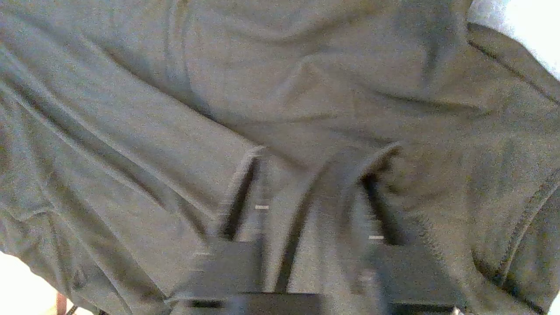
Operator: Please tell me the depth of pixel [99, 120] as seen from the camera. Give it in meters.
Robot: 0.255 meters
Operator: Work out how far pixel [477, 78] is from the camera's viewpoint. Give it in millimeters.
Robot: 133 millimeters
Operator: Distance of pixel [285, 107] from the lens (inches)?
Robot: 7.2 inches
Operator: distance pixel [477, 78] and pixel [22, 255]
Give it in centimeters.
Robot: 49.9 centimeters
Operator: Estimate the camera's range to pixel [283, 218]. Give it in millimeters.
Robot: 179 millimeters
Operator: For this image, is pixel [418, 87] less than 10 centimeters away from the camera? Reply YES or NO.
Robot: NO
